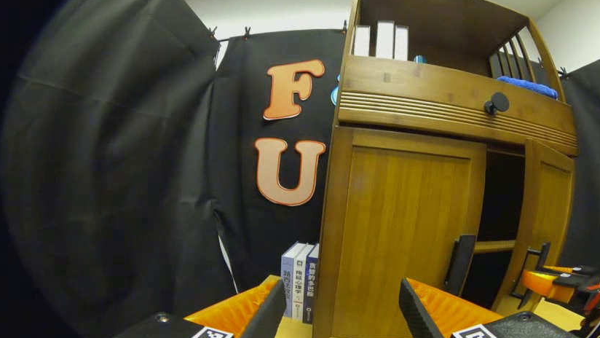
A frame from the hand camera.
Prompt: Estimate the camera's range to the surface at (172, 213). Measure in inches.
Response: 31.2 in

Prompt: Estimate the camera's range to the cabinet @ (419, 194). Measure in inches.
Response: 12.6 in

Prompt: Estimate the camera's range to the surface at (200, 295). Measure in inches.
Response: 31.7 in

